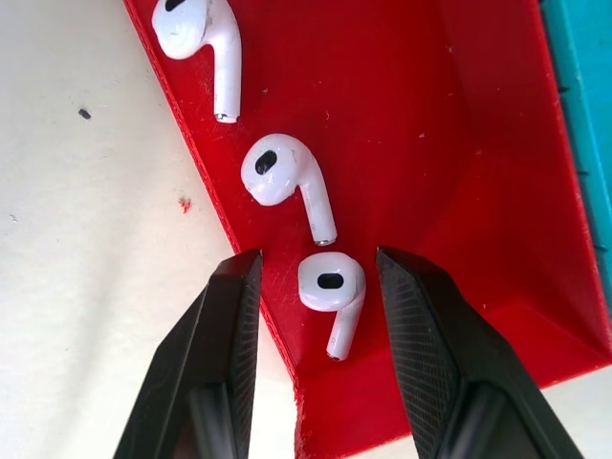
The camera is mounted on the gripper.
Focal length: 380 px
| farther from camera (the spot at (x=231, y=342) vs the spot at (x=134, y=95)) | spot at (x=134, y=95) |
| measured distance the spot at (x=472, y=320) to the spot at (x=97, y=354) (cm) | 11 |
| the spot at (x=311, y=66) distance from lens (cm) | 10 |
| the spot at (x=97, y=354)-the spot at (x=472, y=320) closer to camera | spot at (x=472, y=320) |
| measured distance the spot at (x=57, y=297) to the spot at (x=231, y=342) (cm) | 8 |
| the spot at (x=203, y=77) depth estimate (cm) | 9 |
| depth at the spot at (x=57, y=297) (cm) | 11 |
